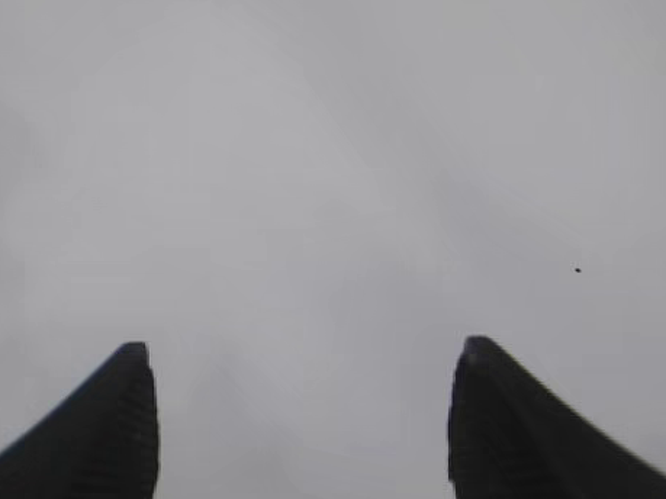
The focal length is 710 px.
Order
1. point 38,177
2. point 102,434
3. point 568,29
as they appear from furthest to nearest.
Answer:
point 38,177, point 568,29, point 102,434

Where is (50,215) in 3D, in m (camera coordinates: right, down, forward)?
(-0.159, -0.019, 0.396)

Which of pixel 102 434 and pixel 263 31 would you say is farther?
pixel 263 31

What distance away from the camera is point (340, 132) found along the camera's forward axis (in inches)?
14.73

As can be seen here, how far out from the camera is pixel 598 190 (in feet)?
1.18

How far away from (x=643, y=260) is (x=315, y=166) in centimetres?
16.9

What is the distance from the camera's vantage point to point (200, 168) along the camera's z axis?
15.13 inches

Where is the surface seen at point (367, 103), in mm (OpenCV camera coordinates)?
(18, -77, 372)

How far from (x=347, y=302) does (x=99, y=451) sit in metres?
0.29

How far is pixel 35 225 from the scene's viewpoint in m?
0.40

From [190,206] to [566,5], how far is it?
22.1 centimetres

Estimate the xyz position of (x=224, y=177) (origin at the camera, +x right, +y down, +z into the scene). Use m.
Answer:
(-0.059, -0.039, 0.383)

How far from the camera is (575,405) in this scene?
36.3 centimetres

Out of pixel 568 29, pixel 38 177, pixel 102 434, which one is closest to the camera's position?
pixel 102 434

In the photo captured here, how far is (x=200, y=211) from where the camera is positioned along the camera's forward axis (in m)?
0.39

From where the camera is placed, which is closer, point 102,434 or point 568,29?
point 102,434

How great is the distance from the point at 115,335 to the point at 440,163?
200 millimetres

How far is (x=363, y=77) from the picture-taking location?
14.64 inches

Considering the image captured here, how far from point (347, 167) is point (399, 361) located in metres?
0.10

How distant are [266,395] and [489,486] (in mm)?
290

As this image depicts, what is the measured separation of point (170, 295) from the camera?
1.274 feet

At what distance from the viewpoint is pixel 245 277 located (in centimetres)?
38.3
